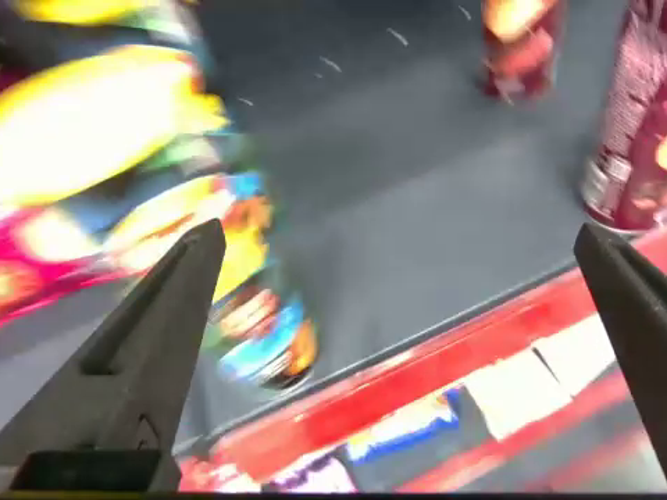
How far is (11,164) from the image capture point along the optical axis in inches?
5.81

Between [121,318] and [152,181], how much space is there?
7.9 centimetres

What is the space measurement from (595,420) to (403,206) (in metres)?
0.509

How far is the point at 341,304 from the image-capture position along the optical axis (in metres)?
0.321

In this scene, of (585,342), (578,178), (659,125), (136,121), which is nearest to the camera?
(136,121)

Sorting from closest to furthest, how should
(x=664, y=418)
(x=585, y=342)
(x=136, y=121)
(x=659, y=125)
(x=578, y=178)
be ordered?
1. (x=664, y=418)
2. (x=136, y=121)
3. (x=659, y=125)
4. (x=578, y=178)
5. (x=585, y=342)

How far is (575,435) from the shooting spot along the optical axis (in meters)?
0.622

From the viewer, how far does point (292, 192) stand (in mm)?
406

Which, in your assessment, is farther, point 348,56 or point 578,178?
point 348,56

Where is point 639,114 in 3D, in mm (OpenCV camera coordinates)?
(180, -80, 251)

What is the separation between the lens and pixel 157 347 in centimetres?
8.7

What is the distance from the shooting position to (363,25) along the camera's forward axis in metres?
0.454

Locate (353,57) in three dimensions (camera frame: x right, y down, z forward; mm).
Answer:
(23, -198, 469)

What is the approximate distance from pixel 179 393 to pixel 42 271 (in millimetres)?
342

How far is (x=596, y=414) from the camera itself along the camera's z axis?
2.063 ft

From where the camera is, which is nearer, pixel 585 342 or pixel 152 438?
pixel 152 438

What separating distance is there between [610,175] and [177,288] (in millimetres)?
297

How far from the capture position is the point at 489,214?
33.5 centimetres

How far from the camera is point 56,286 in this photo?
0.391 metres

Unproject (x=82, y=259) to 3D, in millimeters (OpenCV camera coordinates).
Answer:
(-198, 8, 377)

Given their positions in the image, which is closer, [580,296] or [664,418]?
[664,418]

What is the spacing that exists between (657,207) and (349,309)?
22.1cm

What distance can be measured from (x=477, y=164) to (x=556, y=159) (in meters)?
0.063
